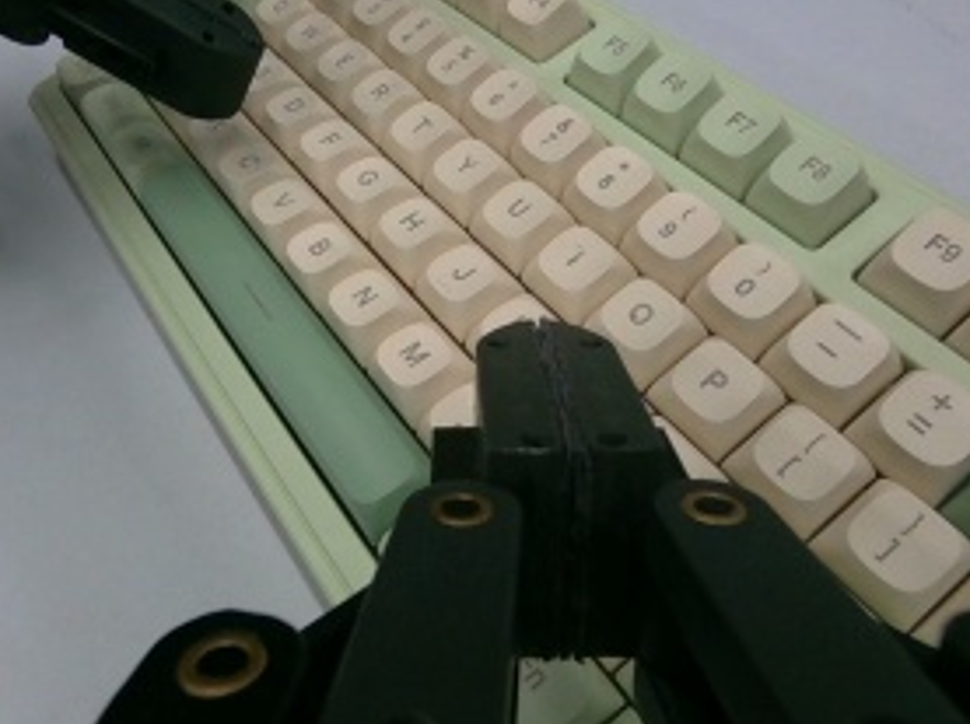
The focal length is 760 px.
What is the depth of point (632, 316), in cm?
14.5
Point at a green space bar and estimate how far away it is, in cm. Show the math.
Location: (365, 452)
Edge pixels: (249, 364), (318, 316)
Apparent size = sqrt((318 - 249)^2 + (364 - 316)^2) = 84 px
Real size ≈ 1.7 cm
Distance = focal length * real size / apparent size = 760 * 1.7 / 84 = 15.4 cm
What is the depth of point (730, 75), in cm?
17.0
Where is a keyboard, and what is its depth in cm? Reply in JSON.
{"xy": [492, 162], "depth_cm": 17.3}
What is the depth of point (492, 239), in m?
0.166
